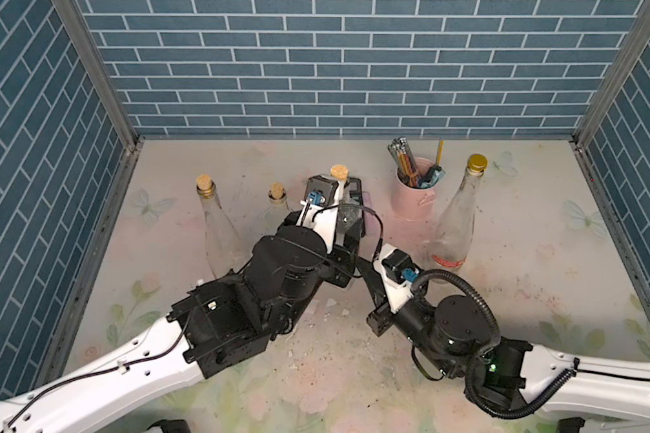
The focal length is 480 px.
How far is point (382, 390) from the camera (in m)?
0.844
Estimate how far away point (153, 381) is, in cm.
44.2
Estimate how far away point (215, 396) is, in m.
0.836
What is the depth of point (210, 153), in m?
1.213
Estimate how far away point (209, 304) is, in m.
0.488
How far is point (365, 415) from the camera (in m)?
0.817
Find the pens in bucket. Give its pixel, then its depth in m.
(408, 172), 1.010 m
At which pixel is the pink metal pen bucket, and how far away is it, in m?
(411, 204), 1.014 m
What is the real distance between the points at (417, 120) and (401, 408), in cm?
69.6
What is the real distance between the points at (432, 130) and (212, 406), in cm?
83.2
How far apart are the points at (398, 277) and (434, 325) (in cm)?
7.1
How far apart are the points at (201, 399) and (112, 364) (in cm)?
44.4
